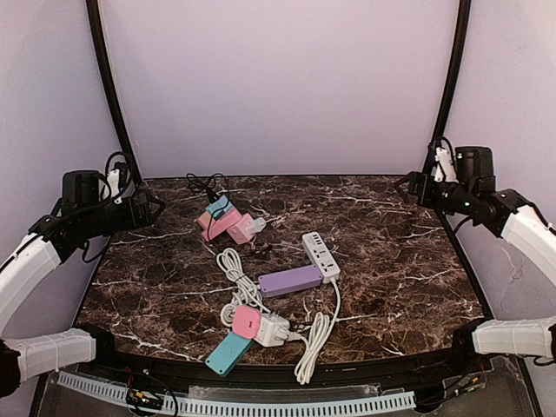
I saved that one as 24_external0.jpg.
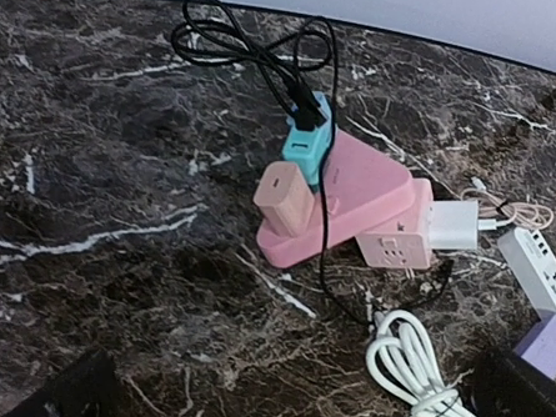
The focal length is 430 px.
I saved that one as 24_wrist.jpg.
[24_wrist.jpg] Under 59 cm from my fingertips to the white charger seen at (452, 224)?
yes
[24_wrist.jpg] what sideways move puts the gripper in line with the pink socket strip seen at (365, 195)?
Looks like 5.4 cm to the right.
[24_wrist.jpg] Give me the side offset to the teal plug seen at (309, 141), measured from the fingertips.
1.0 cm to the right, roughly.
